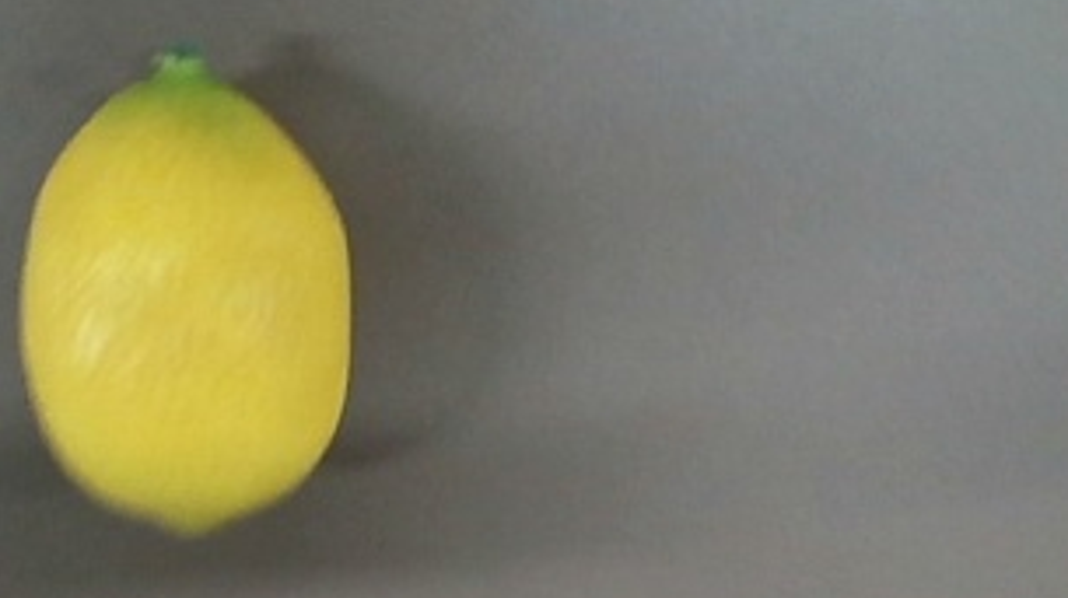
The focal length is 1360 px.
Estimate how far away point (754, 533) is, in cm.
32.7
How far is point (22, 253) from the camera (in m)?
0.307
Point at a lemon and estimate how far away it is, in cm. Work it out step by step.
Pixel: (190, 250)
Opposite edges: (185, 50), (185, 533)
Span in the image = 533 − 50 = 483 px
True span ≈ 9.6 cm
Depth = focal length × true span ÷ span in the image = 1360 × 9.6 ÷ 483 = 27.0 cm
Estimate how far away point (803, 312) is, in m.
0.305
